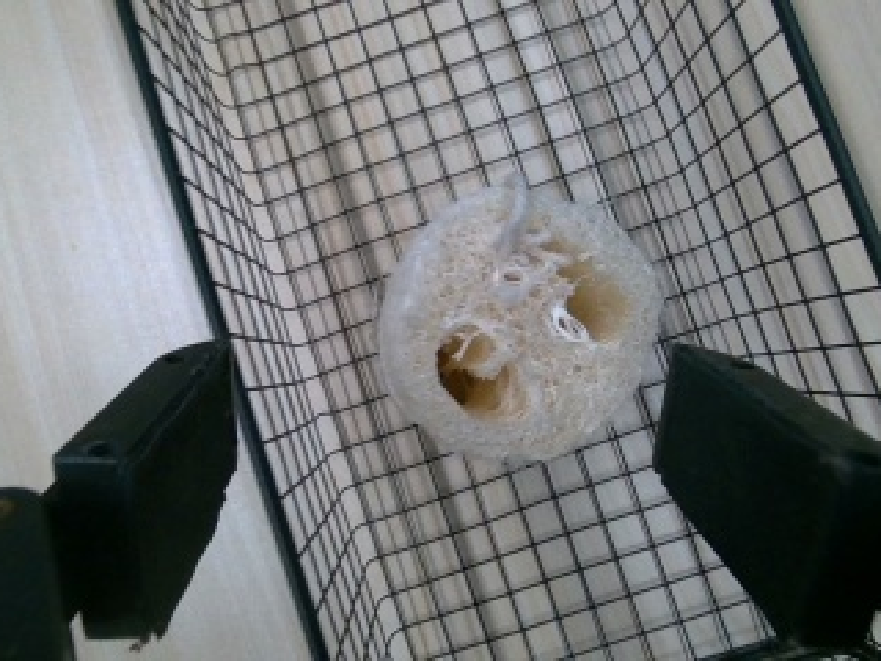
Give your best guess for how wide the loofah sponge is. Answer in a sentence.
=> The loofah sponge is approximately 2.4 inches in width.
